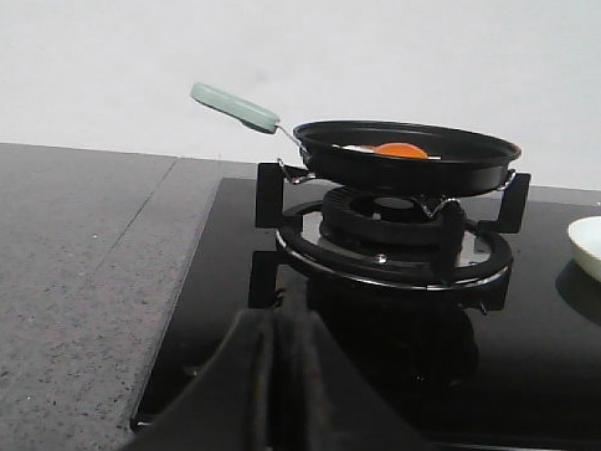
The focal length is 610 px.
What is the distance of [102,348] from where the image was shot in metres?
0.31

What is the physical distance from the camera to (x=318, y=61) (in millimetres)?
704

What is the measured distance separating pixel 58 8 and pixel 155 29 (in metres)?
0.11

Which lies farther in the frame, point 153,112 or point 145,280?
point 153,112

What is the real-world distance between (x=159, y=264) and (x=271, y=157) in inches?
13.52

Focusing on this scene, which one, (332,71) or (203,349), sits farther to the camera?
(332,71)

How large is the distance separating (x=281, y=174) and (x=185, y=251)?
90 millimetres

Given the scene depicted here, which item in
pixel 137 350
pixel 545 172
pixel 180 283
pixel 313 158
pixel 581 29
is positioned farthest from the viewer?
pixel 545 172

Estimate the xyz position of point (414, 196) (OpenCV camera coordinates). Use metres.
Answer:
(0.074, -0.019, 0.398)

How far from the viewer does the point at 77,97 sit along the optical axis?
0.71 m

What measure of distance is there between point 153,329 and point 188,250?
0.12 meters

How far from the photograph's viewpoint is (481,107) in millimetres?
727

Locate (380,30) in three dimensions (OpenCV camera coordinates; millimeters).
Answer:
(91, -222, 693)

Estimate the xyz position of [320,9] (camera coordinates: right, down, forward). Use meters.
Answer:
(0.023, -0.243, 0.684)

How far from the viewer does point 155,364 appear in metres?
0.30

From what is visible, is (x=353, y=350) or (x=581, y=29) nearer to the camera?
(x=353, y=350)

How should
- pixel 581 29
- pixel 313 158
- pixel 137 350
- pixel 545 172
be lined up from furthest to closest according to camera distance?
pixel 545 172 → pixel 581 29 → pixel 313 158 → pixel 137 350

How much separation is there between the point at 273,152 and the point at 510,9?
0.31 meters

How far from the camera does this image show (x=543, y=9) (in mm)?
689

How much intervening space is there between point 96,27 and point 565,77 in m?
0.54

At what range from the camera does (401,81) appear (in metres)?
0.71

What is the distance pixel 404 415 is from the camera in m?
0.28

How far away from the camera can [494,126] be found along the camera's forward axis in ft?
2.41
